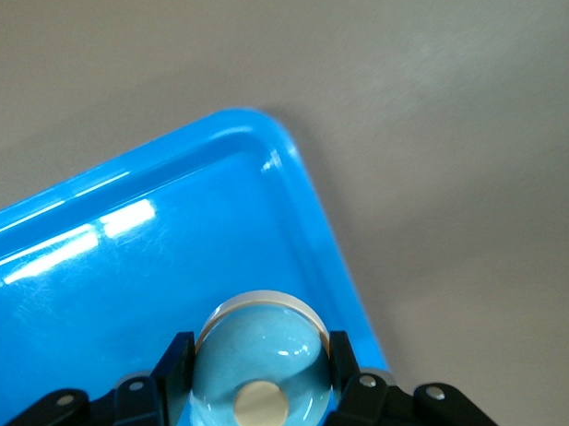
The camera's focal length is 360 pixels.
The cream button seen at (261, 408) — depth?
4.9in

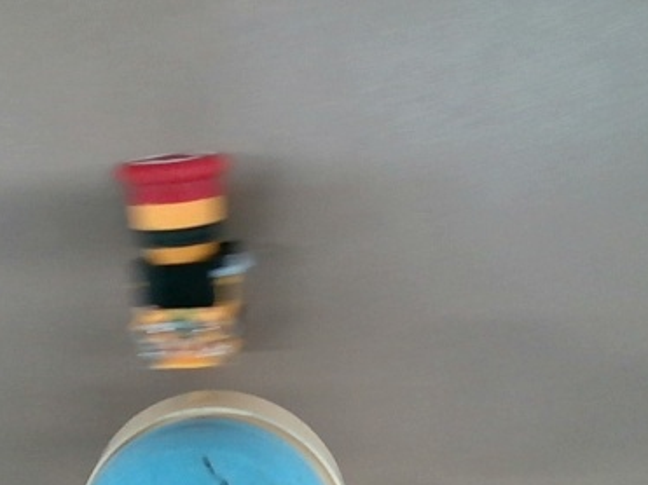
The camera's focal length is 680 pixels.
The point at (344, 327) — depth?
10.6in

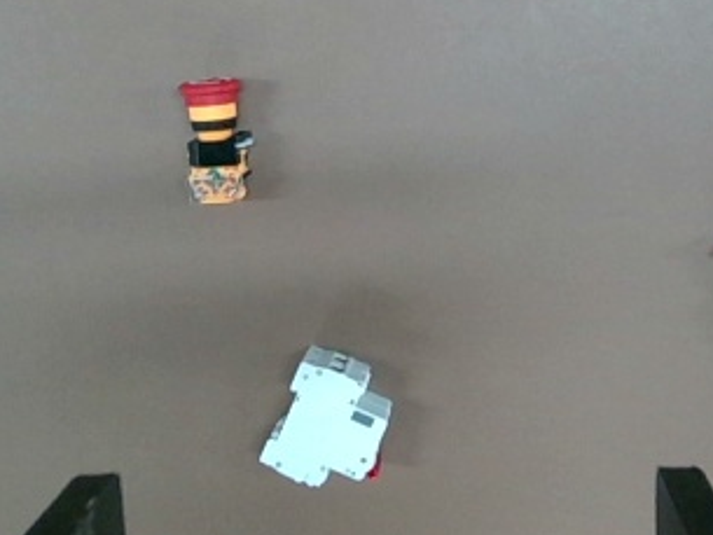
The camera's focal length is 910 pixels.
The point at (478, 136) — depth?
22.5in

